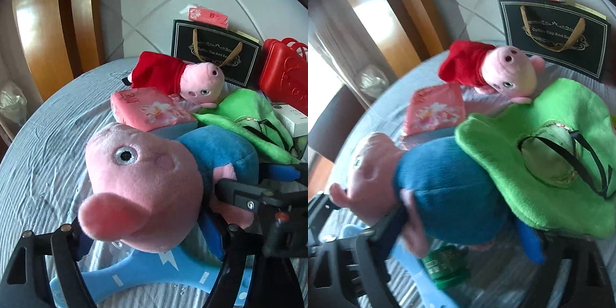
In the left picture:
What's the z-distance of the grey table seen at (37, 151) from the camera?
Roughly 20.7 centimetres from the viewpoint.
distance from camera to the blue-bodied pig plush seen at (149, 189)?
It's roughly 8.0 centimetres from the lens.
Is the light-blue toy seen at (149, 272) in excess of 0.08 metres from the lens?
yep
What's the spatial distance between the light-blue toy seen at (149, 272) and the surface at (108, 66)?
Around 57.5 centimetres.
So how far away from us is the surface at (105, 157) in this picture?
I'd say 8.7 centimetres.
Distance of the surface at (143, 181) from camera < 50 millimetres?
nope
